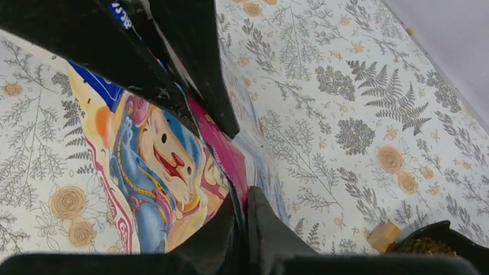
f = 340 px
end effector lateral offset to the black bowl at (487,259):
right by 28 cm
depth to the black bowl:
39 cm
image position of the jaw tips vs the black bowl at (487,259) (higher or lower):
higher
